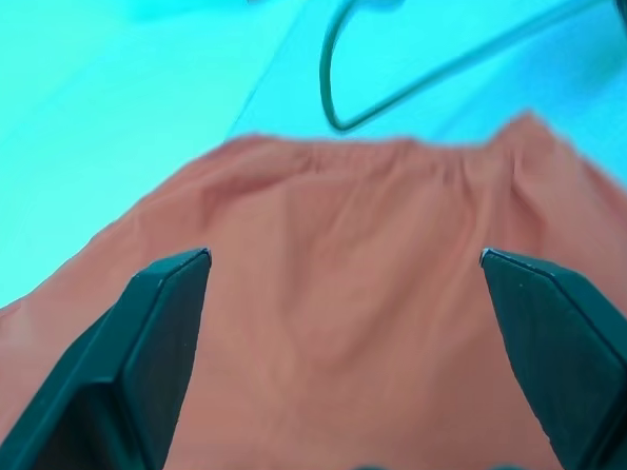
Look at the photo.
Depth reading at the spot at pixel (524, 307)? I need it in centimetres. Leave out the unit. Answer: 8.8
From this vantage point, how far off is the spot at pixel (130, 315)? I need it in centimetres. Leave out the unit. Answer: 6.9
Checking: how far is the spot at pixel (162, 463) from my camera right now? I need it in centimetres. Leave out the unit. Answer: 7.2
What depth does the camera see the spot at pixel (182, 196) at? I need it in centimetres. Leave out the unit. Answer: 26.0
